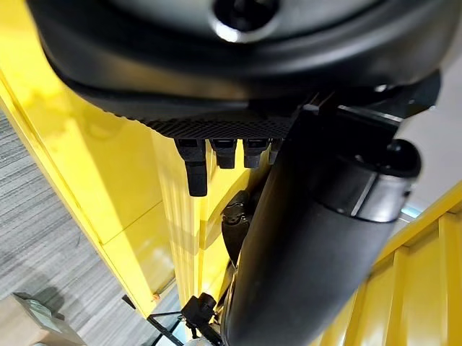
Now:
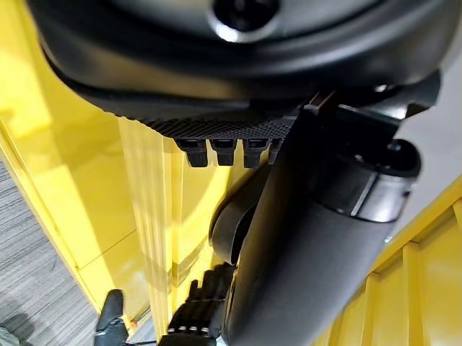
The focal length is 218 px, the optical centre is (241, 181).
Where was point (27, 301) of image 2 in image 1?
[55, 276]
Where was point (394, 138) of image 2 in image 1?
on the gripper
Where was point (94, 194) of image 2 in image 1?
[113, 171]
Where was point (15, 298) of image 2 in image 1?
[44, 272]
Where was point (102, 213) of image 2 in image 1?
[122, 190]
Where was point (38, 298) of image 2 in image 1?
[66, 273]
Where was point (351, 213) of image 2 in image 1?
on the gripper
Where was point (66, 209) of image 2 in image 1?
[86, 186]
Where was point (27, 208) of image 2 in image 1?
[47, 186]
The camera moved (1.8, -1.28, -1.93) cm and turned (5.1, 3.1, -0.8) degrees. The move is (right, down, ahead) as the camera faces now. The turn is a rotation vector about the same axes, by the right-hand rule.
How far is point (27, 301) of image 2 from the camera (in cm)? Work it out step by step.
Match in image 1: (55, 276)
Lens distortion: small
Corrected for the turn = (55, 276) rotated by (-5.1, -3.1, 0.8) degrees = (23, 303)
Parallax in x = 23 - 27 = -4 px, too small to triangulate
Depth by eye ~ 71.1 cm
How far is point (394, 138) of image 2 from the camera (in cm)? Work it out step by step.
Match in image 1: it moves with the camera, so can't triangulate
Depth by eye ~ 5.1 cm
